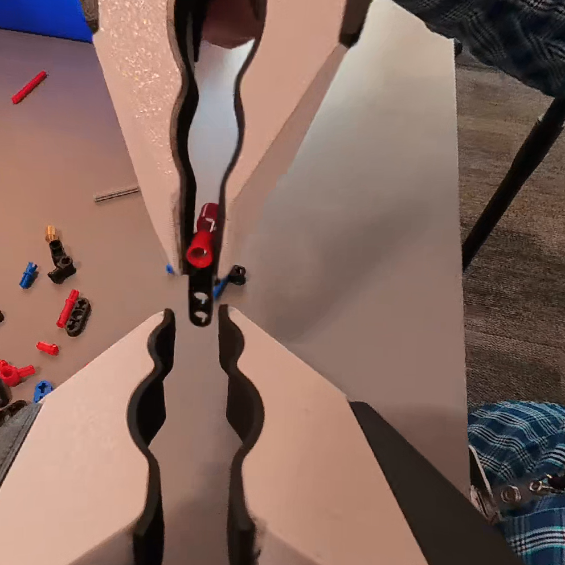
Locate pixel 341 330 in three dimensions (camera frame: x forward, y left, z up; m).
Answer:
(0.249, -0.028, -0.028)

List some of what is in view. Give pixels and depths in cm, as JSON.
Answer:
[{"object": "short black beam", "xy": [198, 304], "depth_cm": 14.2}]

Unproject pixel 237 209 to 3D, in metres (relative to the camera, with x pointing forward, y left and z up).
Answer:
(0.130, 0.014, 0.018)

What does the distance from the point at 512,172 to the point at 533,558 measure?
71.3 centimetres

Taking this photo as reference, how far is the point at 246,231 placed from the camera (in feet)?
0.447

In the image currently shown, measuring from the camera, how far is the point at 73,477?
0.222 feet

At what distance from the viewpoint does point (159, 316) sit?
12.4cm

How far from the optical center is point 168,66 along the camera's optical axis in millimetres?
123

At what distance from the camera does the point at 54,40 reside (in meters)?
0.436

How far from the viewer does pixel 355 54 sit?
45.8 centimetres

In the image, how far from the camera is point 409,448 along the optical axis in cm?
8.5

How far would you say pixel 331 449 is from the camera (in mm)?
82
